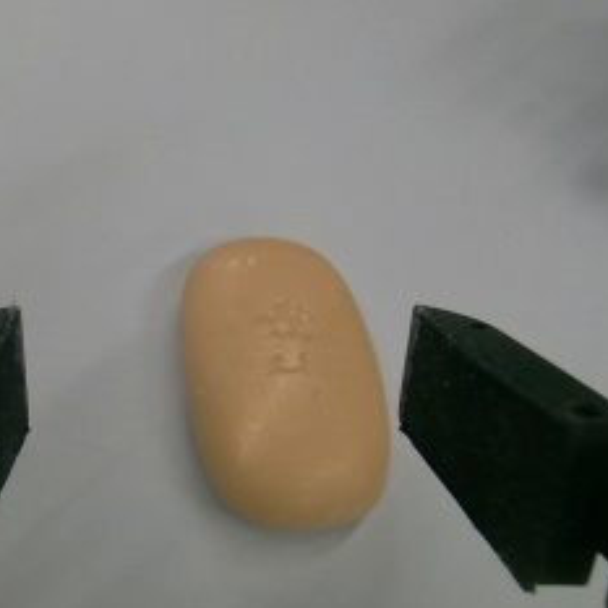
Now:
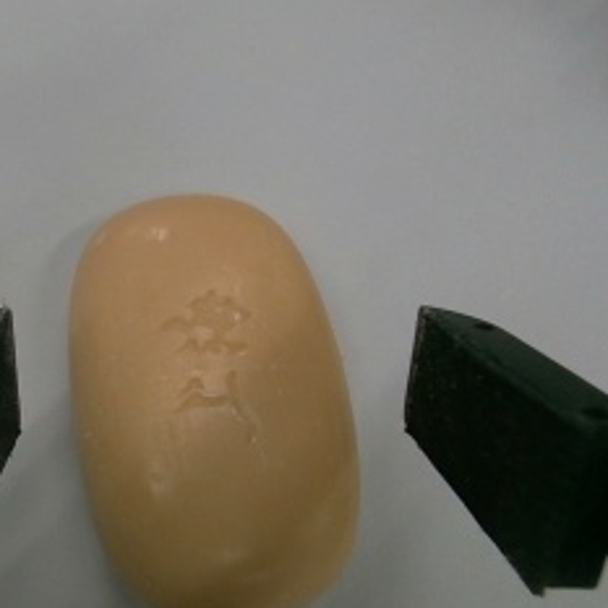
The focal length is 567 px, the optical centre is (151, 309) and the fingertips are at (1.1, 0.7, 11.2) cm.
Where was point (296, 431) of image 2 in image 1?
[348, 394]
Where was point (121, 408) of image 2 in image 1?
[225, 371]
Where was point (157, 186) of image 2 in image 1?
[236, 234]
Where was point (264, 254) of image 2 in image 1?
[322, 278]
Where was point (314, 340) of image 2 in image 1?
[357, 337]
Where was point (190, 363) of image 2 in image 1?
[274, 345]
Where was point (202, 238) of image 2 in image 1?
[279, 265]
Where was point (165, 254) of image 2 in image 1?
[254, 274]
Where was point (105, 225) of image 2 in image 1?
[208, 253]
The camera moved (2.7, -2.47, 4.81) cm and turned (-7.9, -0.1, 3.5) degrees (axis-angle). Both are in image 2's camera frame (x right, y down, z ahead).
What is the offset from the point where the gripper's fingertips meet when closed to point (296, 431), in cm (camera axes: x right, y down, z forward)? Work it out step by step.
Match in image 1: (348, 394)
Lens distortion: small
Without the rotation = (348, 394) rotated by (7.9, 0.1, -3.5) degrees = (350, 303)
Shift in y = 303 - 431 = -128 px
Pixels from centre = 303 - 309 = -6 px
Depth = (focal length · move down - pixels from centre · move ahead) / shift = (567 · (-2.47) - (-6) · 4.81) / (-128) = (-1400.49 - (-28.86)) / (-128) = -1371.63 / (-128) = 10.7 cm
Right of the camera = (x - centre x) · depth / focal length = (296 - 151) · 10.7 / 567 = 2.7 cm
Down from the camera = (y - centre y) · depth / focal length = (431 - 309) · 10.7 / 567 = 2.3 cm
Offset = (right, down, depth) - fingertips = (2.7, 2.3, 10.7) - (1.1, 0.7, 11.2) = (1.6, 1.6, -0.5) cm
Would the fingertips close on that exact spot? maybe
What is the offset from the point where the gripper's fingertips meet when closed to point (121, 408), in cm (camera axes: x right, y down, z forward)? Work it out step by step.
Match in image 1: (225, 371)
Lens distortion: small
Without the rotation = (225, 371) rotated by (7.9, 0.1, -3.5) degrees = (227, 288)
Shift in y = 288 - 408 = -120 px
Pixels from centre = 288 - 309 = -21 px
Depth = (focal length · move down - pixels from centre · move ahead) / shift = (567 · (-2.47) - (-21) · 4.81) / (-120) = (-1400.49 - (-101.01)) / (-120) = -1299.48 / (-120) = 10.8 cm
Right of the camera = (x - centre x) · depth / focal length = (121 - 151) · 10.8 / 567 = -0.6 cm
Down from the camera = (y - centre y) · depth / focal length = (408 - 309) · 10.8 / 567 = 1.9 cm
Offset = (right, down, depth) - fingertips = (-0.6, 1.9, 10.8) - (1.1, 0.7, 11.2) = (-1.7, 1.2, -0.4) cm
Would the fingertips close on that exact spot? maybe
